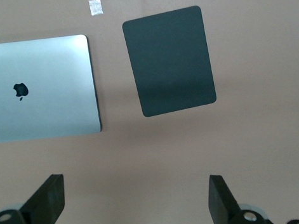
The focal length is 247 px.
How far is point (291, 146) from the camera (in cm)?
55.8
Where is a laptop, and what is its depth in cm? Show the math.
Location: (23, 89)
Endpoints: (17, 42), (27, 139)
Apparent span = √((27 − 17)² + (139 − 42)²) = 98 px
Physical span ≈ 21.0 cm
Distance from the camera = focal length × physical span / apparent span = 247 × 21.0 / 98 = 52.9 cm
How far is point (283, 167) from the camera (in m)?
0.57
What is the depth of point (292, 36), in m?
0.51
